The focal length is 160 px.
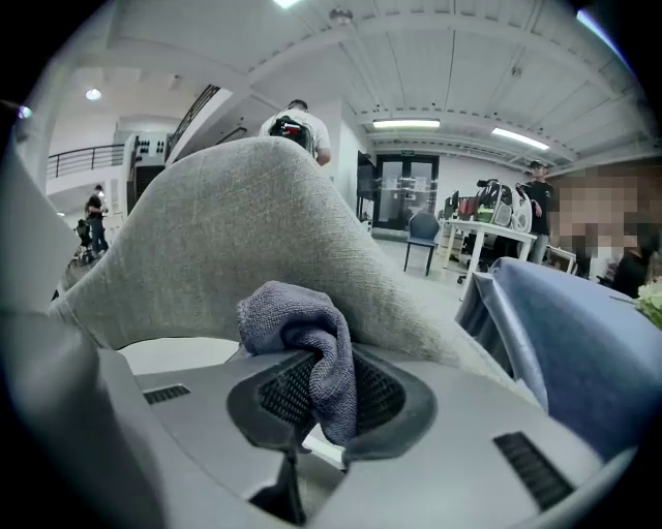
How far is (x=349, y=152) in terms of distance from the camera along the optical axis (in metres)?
2.661

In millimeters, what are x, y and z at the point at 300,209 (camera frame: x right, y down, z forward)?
(-30, -53, 134)

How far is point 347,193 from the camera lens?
2.939 m

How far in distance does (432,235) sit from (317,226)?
2.479 m

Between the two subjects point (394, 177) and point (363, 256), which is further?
point (394, 177)

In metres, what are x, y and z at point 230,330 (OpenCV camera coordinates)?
(-0.145, 0.086, 0.187)

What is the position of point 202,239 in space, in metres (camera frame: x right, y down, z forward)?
(-0.168, -0.037, 0.164)

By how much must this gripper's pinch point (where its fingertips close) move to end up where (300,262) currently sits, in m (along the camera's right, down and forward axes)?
(-0.023, -0.058, 0.032)

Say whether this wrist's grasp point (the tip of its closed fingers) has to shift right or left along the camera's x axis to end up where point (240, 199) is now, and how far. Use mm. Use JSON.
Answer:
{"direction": "left", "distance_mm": 98}

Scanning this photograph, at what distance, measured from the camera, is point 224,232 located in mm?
161

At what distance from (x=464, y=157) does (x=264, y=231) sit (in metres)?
5.731

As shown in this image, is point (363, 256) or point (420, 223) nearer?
point (363, 256)

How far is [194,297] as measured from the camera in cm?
17.7

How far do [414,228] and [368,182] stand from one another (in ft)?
4.621

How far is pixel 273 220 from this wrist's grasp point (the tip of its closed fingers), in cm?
11.9

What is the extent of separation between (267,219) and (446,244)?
3816mm

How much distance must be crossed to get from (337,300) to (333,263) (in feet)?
0.098

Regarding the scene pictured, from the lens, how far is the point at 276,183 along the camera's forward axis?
0.459 ft

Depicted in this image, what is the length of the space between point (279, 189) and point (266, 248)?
2.36 inches

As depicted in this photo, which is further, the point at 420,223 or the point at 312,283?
the point at 420,223

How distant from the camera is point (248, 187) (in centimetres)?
14.9

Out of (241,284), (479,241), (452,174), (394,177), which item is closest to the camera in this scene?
(241,284)

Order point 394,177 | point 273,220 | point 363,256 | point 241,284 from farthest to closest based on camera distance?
point 394,177, point 241,284, point 273,220, point 363,256

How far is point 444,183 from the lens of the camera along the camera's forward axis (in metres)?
3.685

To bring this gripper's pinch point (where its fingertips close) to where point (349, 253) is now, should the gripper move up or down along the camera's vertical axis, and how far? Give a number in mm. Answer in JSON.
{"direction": "up", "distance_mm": 64}

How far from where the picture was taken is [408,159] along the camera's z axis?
400.6 cm

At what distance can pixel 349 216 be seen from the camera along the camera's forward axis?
130 millimetres
